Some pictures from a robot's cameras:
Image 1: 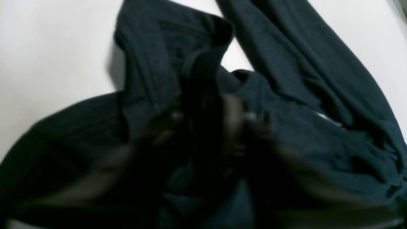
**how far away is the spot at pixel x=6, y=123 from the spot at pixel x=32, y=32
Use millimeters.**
~49mm

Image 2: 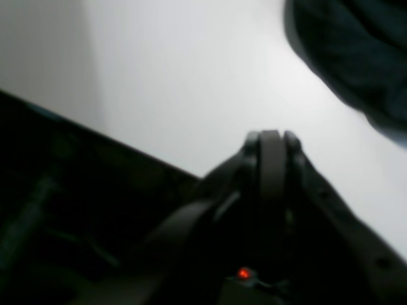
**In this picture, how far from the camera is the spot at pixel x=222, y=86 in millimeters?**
~216mm

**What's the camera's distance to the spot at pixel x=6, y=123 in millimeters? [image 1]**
~84mm

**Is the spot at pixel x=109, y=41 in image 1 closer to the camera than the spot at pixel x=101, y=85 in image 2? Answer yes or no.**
yes

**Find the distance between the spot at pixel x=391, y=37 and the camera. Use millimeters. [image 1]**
~302mm

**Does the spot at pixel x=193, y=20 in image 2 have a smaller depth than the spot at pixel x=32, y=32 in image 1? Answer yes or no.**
no

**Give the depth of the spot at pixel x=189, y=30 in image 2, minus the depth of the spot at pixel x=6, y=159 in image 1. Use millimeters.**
148mm

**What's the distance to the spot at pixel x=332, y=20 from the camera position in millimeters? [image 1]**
~220mm

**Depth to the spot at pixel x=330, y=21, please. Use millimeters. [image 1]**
~218mm

